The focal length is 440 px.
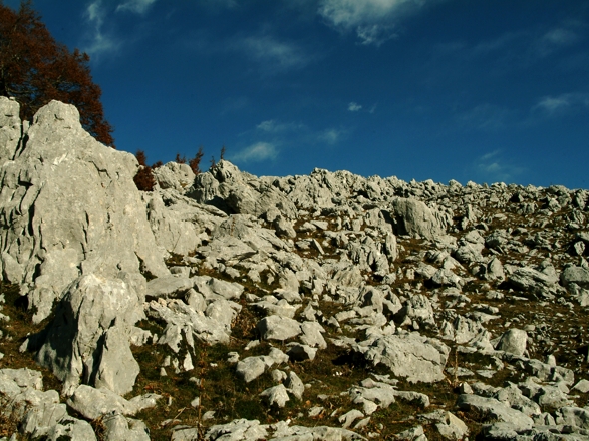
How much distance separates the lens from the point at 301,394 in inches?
592

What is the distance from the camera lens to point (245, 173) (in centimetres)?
6873

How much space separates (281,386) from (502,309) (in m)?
23.2

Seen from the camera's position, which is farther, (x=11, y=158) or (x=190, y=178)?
(x=190, y=178)

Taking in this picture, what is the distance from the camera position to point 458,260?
144ft

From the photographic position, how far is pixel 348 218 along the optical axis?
5065 centimetres

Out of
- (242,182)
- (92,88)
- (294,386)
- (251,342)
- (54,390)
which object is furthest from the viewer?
(242,182)

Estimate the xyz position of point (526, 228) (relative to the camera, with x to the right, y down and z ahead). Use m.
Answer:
(28.00, 0.92, 53.34)

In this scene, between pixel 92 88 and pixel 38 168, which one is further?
pixel 92 88

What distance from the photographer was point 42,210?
19.9m

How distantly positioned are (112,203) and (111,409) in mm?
13231

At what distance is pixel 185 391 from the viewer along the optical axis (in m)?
14.5

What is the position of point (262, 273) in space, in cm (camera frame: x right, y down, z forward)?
(-210, 346, 2888)

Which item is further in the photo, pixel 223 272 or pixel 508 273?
pixel 508 273

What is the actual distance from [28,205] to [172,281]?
286 inches

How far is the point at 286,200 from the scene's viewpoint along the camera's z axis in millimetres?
48623

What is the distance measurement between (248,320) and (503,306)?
2130 cm

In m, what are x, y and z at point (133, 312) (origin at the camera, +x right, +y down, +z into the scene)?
(-6.54, 3.74, 17.95)

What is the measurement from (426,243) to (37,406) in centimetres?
4287

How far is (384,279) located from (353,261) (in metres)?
3.48

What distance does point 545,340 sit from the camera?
86.9 ft

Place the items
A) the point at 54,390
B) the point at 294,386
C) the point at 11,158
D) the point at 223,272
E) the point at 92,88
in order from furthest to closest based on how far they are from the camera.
the point at 92,88 > the point at 223,272 > the point at 11,158 > the point at 294,386 > the point at 54,390

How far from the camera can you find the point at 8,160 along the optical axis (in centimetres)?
2195
